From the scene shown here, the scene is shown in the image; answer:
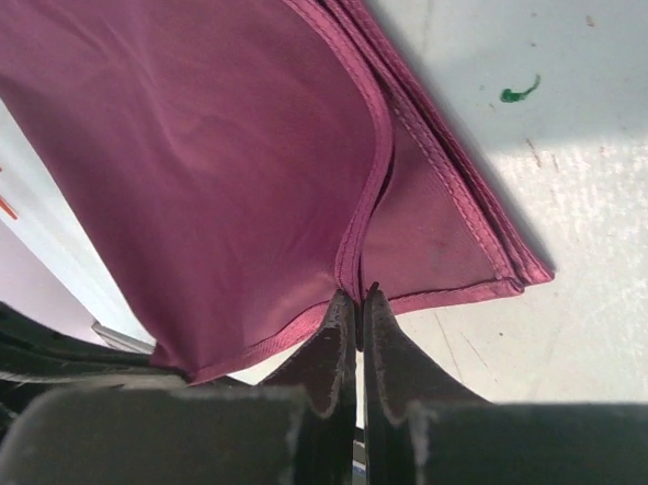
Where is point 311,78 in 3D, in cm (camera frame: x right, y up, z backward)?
(-0.4, 5.5, -15.9)

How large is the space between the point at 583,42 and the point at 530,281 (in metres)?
0.083

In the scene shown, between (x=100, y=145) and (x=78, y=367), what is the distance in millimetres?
130

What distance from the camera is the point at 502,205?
14.9 cm

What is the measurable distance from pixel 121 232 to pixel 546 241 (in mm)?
245

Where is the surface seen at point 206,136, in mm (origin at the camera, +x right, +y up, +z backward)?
(-50, 46, -210)

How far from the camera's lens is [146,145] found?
0.246 meters

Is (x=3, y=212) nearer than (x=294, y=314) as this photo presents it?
No

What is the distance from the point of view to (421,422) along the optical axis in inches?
1.27

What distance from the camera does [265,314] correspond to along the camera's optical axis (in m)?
0.255

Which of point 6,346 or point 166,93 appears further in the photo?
point 6,346

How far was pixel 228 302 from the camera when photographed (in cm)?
27.3

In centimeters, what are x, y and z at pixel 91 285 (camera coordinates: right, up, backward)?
(-28.5, -5.3, -60.8)

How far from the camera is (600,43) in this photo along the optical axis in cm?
10.3

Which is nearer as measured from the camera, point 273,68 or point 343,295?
point 343,295

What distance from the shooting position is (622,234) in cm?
13.0

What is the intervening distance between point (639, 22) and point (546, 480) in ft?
0.351

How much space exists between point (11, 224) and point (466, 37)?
0.694 m

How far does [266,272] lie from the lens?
0.239m

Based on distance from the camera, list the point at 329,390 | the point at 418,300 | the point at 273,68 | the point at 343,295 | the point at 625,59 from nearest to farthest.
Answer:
the point at 329,390 < the point at 625,59 < the point at 343,295 < the point at 273,68 < the point at 418,300

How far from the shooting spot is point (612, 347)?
0.160 metres

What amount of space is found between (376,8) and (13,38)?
225 mm

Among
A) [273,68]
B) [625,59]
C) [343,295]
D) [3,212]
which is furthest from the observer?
[3,212]
